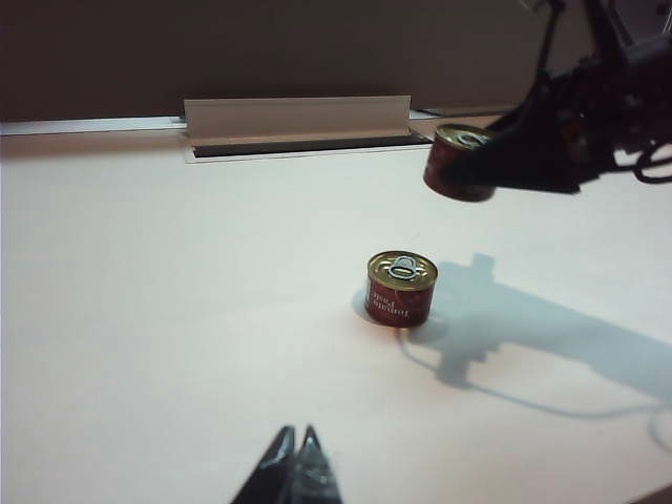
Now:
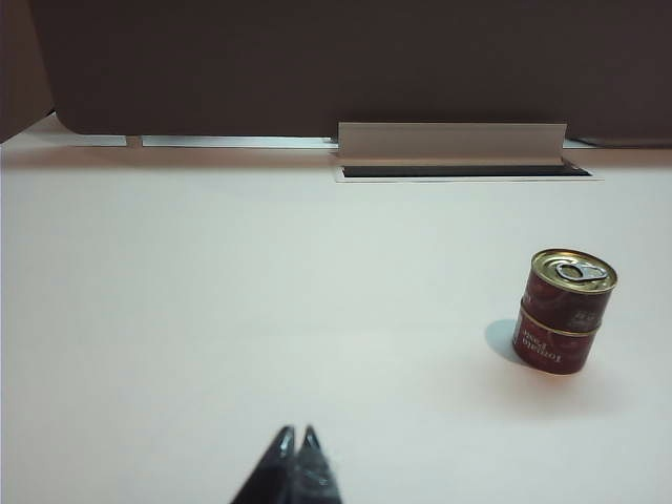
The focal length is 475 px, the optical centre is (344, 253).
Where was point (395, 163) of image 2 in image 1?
[250, 140]
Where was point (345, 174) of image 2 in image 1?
[196, 155]
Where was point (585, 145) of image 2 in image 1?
[429, 115]
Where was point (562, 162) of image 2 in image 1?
[409, 132]
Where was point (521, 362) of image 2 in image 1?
[374, 322]
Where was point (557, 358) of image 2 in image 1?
[405, 313]
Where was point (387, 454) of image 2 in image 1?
[248, 432]
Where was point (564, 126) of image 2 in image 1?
[408, 98]
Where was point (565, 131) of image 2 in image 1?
[409, 103]
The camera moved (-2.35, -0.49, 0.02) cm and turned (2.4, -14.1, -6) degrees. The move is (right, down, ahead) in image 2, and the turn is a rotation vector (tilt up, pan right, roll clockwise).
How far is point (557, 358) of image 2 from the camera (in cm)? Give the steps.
In image 1: (405, 313)
Lens distortion: small
With the camera's turn undone = (405, 313) rotated by (-2.4, 14.1, 6) degrees = (523, 351)
Parallax in x = 523 - 557 = -34 px
Pixels from centre = 523 - 344 = 179 px
Depth = (focal length * move right - pixels from centre * move ahead) / parallax = (475 * (-2.35) - 179 * 0.02) / (-34) = (-1116.25 - 3.58) / (-34) = -1119.83 / (-34) = 32.9 cm
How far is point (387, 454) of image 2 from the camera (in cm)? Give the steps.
In image 1: (248, 432)
Lens distortion: small
With the camera's turn undone = (248, 432) rotated by (-2.4, 14.1, 6) degrees = (346, 446)
Parallax in x = 346 - 387 = -41 px
Pixels from centre = 346 - 344 = 2 px
Depth = (focal length * move right - pixels from centre * move ahead) / parallax = (475 * (-2.35) - 2 * 0.02) / (-41) = (-1116.25 - 0.04) / (-41) = -1116.29 / (-41) = 27.2 cm
